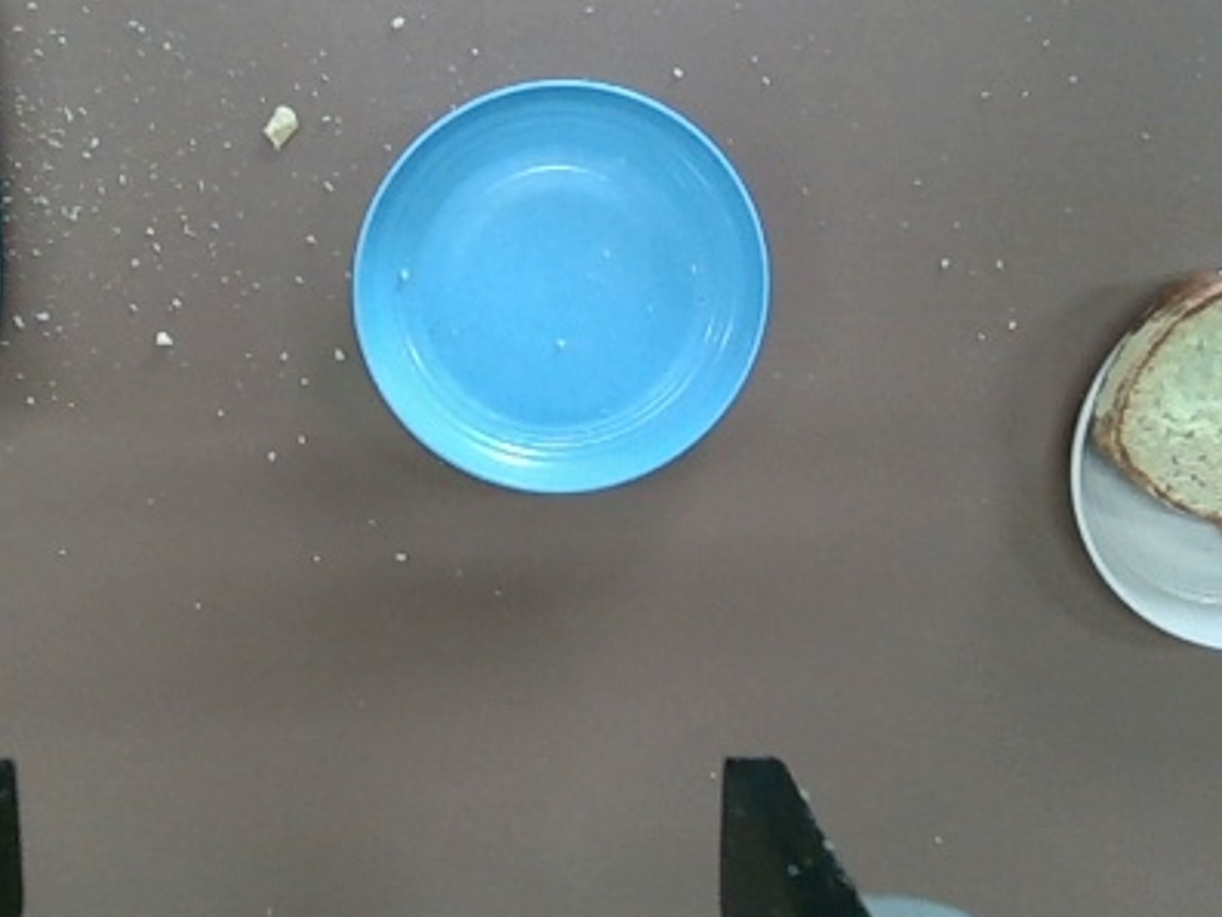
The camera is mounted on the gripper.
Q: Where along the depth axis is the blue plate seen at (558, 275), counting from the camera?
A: 0.58 m.
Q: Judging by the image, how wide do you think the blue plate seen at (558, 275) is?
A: 0.20 m.
